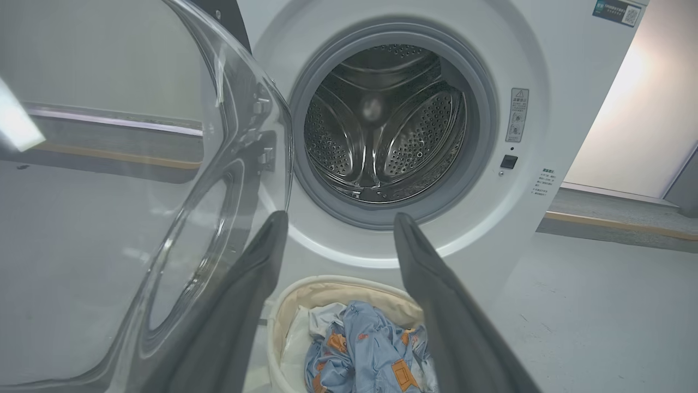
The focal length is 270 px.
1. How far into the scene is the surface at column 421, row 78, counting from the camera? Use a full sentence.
Seen from the camera, the surface at column 421, row 78 lies at a depth of 69.9 cm.
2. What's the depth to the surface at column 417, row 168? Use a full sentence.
The camera is separated from the surface at column 417, row 168 by 80.9 cm.
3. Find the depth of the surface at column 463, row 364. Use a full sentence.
The surface at column 463, row 364 has a depth from the camera of 5.8 cm.
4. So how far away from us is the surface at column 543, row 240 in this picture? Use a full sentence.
Relative to the camera, the surface at column 543, row 240 sits at a depth of 121.1 cm.
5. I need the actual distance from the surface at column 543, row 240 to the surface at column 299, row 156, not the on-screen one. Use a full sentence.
The surface at column 299, row 156 lies at a distance from the surface at column 543, row 240 of about 126.9 cm.
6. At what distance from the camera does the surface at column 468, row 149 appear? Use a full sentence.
The range from the camera to the surface at column 468, row 149 is 45.0 cm.
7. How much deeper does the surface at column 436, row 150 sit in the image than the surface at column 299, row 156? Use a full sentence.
The camera's distance to the surface at column 436, row 150 is greater than its distance to the surface at column 299, row 156 by 33.3 cm.
